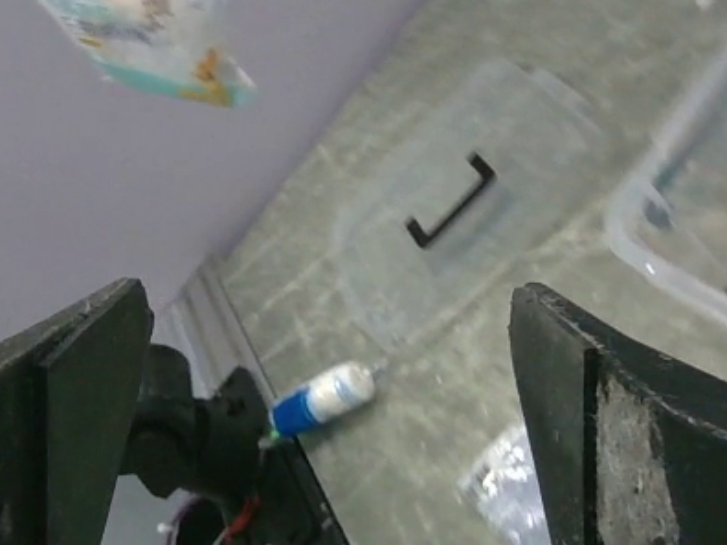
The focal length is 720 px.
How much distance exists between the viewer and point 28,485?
98mm

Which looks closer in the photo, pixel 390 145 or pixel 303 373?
pixel 303 373

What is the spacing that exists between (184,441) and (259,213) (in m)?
0.356

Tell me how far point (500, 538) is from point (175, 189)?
495 mm

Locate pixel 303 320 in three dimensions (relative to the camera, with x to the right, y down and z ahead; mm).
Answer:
(-53, 41, 640)

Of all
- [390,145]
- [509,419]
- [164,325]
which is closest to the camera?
[509,419]

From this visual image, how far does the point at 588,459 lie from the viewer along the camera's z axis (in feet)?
0.328

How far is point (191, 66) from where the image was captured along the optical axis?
24.1 centimetres

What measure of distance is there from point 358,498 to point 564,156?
275 millimetres

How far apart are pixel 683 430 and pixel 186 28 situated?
203 mm

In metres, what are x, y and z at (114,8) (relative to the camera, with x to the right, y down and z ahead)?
(-0.080, -0.085, 0.224)

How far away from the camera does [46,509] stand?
0.103 m

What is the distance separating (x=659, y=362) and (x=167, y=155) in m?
0.691

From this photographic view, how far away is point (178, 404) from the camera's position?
49.3 centimetres

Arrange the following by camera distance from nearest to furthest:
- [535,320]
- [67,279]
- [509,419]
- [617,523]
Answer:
1. [617,523]
2. [535,320]
3. [509,419]
4. [67,279]

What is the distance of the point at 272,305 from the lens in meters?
0.686

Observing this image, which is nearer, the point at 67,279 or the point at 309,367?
the point at 309,367

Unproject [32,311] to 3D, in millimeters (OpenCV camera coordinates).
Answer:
(-344, 39, 749)

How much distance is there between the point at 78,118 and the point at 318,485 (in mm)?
412

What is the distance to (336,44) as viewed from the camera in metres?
0.748

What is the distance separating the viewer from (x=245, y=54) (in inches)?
28.18

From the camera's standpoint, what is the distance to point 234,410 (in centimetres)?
62.1
